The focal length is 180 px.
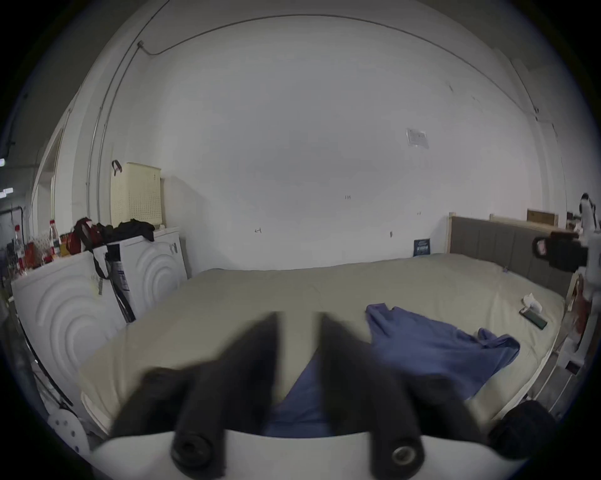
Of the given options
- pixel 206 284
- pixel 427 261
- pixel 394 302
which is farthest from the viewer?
pixel 427 261

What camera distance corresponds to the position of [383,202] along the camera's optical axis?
1.190 meters

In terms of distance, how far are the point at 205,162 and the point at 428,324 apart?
5.117 feet

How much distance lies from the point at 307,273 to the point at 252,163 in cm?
83.1

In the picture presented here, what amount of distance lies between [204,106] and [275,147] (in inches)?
29.70

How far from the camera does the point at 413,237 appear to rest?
1.237m

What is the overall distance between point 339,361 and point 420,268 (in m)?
1.142

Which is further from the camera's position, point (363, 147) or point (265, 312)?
point (363, 147)

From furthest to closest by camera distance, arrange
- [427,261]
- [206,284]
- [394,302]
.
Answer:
[427,261]
[206,284]
[394,302]

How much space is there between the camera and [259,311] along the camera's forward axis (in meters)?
0.660

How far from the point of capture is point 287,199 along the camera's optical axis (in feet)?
3.860

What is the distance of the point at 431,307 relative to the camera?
54.6 cm

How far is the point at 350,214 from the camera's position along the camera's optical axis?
120.0 centimetres

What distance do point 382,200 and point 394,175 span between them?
0.222m

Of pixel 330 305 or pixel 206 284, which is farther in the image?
pixel 206 284

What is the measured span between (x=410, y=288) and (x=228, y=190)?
4.146 ft

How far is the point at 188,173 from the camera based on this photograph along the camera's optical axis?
1128mm

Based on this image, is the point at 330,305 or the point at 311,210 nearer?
the point at 330,305

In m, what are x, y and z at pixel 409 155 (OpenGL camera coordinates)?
(0.857, 0.672, -1.128)

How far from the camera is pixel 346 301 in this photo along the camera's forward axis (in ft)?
2.298

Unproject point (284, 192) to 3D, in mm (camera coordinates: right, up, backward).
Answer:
(-113, 331, -1168)

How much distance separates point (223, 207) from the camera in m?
1.179

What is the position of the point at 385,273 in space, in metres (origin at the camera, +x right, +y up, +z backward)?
(0.487, -0.190, -0.939)
